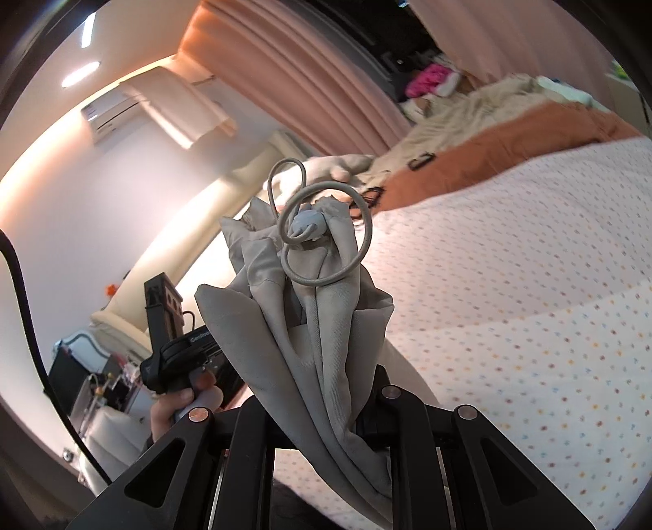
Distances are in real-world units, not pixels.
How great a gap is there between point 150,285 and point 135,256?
1.281 metres

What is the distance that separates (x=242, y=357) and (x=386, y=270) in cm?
66.2

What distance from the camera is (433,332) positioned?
0.445 meters

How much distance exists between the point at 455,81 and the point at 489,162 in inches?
36.89

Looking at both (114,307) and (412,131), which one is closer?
(114,307)

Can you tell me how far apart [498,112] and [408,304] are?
2.866 feet

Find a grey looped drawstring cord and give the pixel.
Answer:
(322, 228)

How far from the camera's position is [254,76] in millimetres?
1359

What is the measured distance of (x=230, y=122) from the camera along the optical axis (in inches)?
58.95

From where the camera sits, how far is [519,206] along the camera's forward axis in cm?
46.0

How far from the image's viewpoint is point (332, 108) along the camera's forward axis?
56.06 inches

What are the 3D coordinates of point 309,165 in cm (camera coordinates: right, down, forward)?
(-10.7, -63.9, 128.7)

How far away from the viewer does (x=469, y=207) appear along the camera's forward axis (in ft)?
1.972

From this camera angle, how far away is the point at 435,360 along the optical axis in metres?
0.400

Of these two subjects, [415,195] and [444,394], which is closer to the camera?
[444,394]

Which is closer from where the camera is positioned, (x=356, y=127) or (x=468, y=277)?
(x=468, y=277)

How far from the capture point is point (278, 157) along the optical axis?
5.863 feet

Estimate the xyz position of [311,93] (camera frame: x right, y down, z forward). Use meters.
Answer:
(-0.118, -1.276, 1.364)
